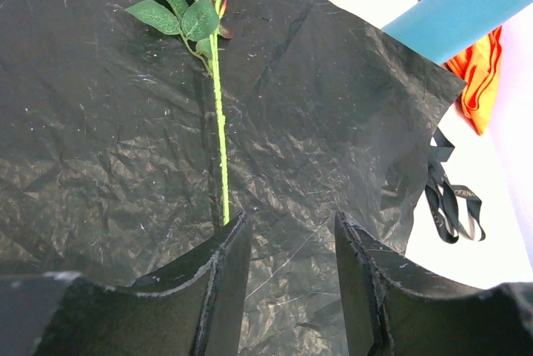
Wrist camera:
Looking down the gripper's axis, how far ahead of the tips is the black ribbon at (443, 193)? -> 8.6 inches
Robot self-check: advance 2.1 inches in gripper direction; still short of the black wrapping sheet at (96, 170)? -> yes
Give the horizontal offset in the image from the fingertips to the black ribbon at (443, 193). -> right: 9.1 inches
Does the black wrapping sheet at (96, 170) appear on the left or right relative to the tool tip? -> left
